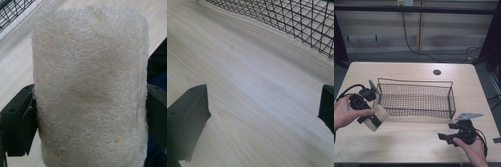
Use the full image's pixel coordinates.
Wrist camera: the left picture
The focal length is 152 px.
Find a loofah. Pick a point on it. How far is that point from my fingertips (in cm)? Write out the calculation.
Where the fingertips would meet: at (88, 93), depth ≈ 11.4 cm
Loofah: at (90, 86), depth ≈ 6.6 cm
Ahead = object depth - fingertip depth = 6.6 - 11.4 = -4.8 cm
Right of the fingertips ≈ -0.3 cm
Down from the fingertips ≈ -0.6 cm
Straight-line distance = sqrt(ahead^2 + right^2 + down^2) = sqrt((-4.8)^2 + (-0.3)^2 + (-0.6)^2) = 4.8 cm
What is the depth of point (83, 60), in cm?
6.3
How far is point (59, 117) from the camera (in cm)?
7.2
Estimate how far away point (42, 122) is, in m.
0.078
